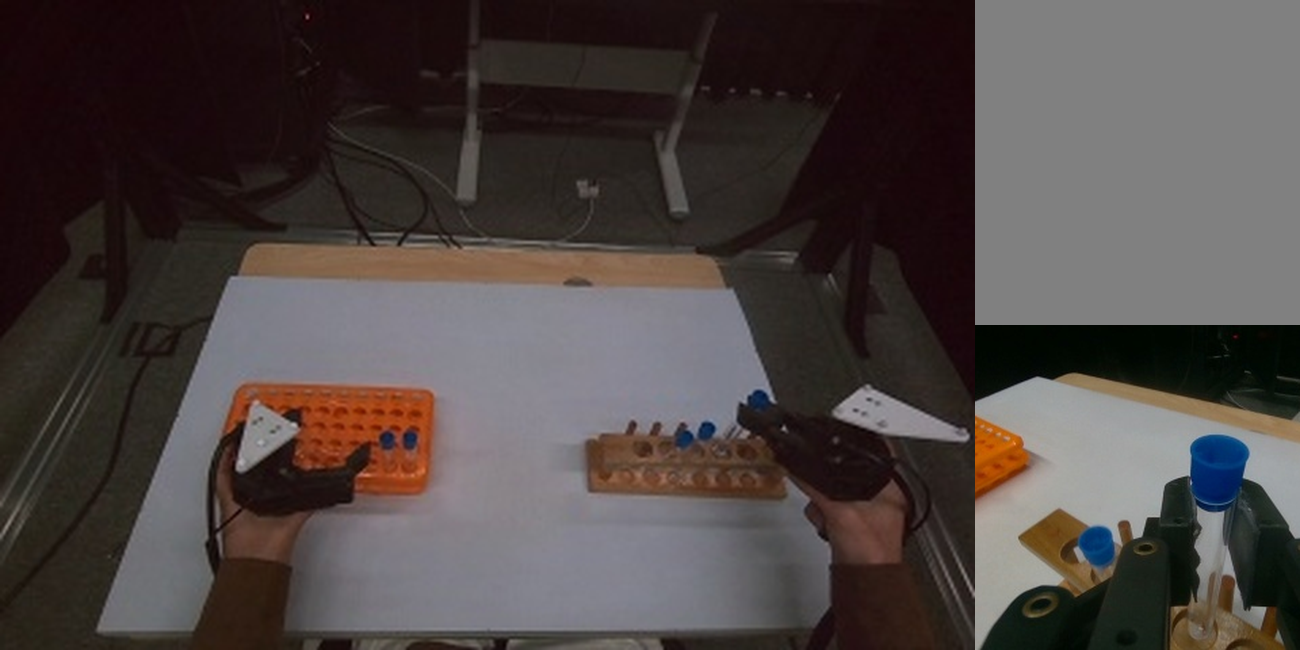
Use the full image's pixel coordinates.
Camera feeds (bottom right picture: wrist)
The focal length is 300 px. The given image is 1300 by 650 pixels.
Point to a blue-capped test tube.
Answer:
(1213, 548)

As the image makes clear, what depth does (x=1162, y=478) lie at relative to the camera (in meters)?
0.376

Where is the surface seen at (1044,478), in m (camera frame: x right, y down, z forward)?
(-0.122, -0.012, 0.416)

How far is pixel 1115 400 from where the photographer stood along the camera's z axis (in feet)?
1.923

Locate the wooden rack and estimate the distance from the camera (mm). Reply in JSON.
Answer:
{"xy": [1048, 537], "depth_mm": 211}

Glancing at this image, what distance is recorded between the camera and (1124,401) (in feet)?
1.881

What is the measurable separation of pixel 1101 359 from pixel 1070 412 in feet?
4.166

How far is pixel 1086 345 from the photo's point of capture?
64.08 inches

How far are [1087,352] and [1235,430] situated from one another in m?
1.427

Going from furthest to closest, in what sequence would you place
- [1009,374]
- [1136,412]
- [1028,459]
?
[1009,374] → [1136,412] → [1028,459]

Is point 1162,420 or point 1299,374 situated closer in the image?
point 1162,420

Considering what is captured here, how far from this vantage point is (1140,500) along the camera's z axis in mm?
351

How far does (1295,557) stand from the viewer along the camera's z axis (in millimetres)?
61

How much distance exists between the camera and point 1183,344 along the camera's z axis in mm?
1503

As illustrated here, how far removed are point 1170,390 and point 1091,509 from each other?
1.492 metres

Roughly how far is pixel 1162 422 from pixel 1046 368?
45.99 inches

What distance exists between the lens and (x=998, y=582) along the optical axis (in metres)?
0.295

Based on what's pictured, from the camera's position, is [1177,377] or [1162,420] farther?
[1177,377]

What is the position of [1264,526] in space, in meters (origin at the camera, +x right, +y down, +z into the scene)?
(0.031, 0.009, 0.068)
